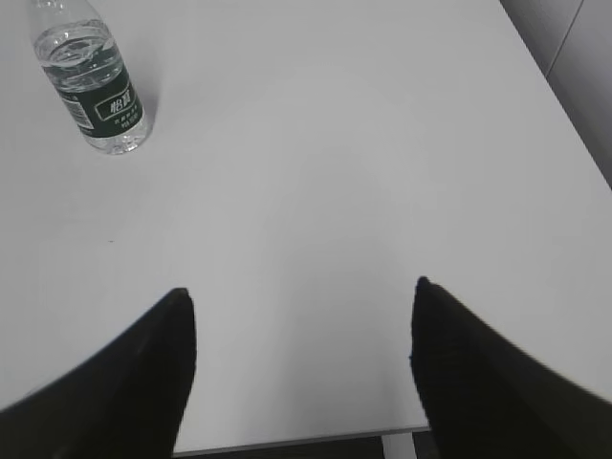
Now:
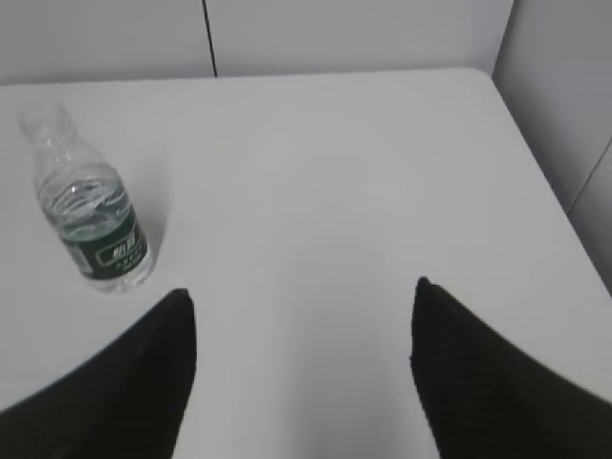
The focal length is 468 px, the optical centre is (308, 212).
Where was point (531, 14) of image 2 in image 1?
out of view
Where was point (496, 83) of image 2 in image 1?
out of view
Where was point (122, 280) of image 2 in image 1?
[121, 139]
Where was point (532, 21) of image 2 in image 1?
out of view
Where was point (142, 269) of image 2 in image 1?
[139, 130]
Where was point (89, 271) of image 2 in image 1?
[88, 127]
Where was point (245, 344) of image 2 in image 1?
[240, 192]
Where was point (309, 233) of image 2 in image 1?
[296, 100]
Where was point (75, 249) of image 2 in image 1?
[73, 101]
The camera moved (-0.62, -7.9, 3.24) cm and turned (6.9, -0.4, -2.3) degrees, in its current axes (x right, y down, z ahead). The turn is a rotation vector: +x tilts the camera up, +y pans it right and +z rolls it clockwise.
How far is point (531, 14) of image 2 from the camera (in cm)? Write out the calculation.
Same point in image 1: out of view, so can't triangulate
Depth ≈ 59.4 cm
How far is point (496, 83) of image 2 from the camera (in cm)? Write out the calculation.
Same point in image 1: out of view, so can't triangulate
Depth ≈ 69.6 cm
